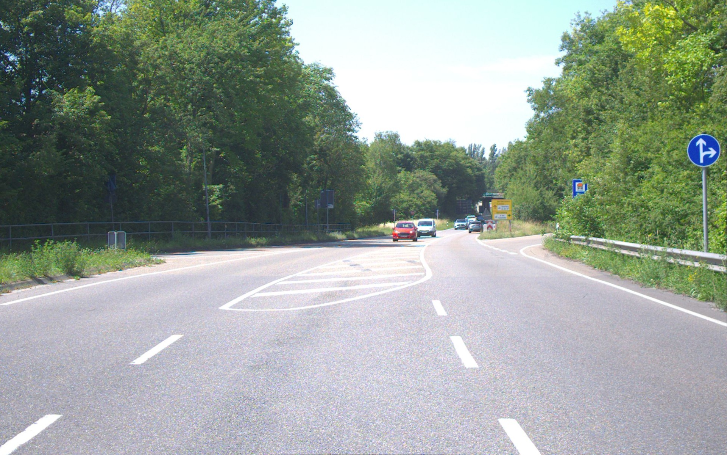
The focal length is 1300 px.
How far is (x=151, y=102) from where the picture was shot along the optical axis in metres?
65.1

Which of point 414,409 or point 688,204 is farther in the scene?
point 688,204

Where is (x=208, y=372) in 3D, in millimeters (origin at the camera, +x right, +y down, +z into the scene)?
(-1372, 1337, 11698)

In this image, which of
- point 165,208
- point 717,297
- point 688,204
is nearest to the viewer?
point 717,297

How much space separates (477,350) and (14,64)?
4771 cm

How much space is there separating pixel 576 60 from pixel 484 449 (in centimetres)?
5556

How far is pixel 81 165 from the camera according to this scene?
5456cm

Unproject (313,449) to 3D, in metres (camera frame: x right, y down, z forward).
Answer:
(-0.29, 1.39, 8.04)

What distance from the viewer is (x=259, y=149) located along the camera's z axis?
7691 cm

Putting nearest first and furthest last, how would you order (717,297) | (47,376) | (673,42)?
(47,376) → (717,297) → (673,42)

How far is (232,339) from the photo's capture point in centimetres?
1473

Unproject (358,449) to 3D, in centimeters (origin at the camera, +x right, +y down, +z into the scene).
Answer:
(-2, 141, 817)

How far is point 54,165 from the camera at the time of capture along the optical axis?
166 feet

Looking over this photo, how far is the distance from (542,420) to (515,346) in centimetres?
494

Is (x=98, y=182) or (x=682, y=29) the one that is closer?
(x=682, y=29)

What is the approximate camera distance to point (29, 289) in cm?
2368

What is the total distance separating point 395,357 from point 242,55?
55503mm

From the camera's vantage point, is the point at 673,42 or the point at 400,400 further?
the point at 673,42

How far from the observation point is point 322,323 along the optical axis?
16.9m

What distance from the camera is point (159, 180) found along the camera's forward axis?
6714 cm

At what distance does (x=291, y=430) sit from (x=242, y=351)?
4770 millimetres

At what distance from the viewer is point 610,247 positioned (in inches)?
1324

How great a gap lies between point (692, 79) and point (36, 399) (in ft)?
91.7
